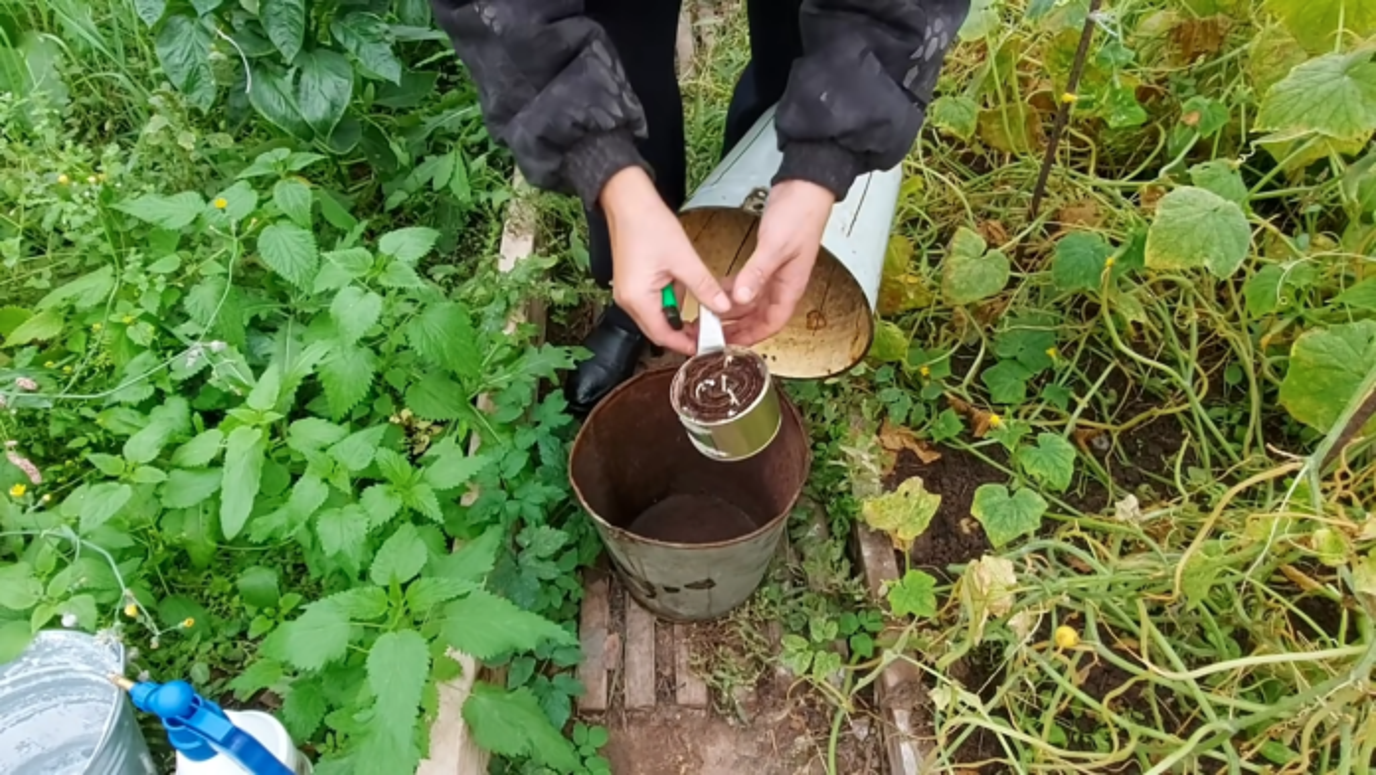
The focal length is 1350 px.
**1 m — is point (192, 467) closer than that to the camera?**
No

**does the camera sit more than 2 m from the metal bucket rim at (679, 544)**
No

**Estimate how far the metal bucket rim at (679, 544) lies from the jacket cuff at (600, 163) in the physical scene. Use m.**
About 0.43 m

